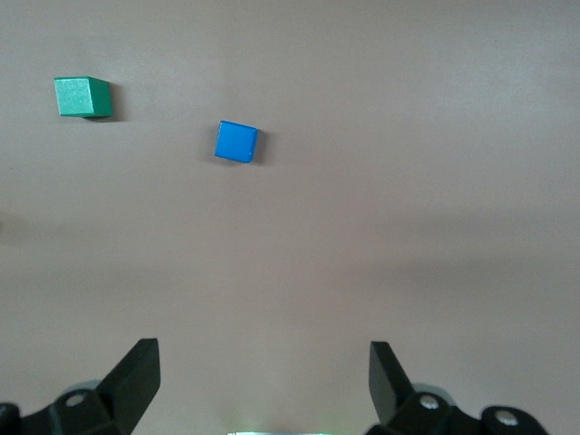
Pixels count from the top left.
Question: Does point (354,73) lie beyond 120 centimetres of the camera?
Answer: No

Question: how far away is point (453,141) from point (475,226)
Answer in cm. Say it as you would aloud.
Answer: Fourteen centimetres

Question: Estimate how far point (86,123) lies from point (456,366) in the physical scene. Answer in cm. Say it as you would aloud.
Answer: Seventy-two centimetres

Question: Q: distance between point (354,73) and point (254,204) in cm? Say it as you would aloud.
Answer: Twenty-four centimetres

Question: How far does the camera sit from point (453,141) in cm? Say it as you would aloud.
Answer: Fifty-four centimetres

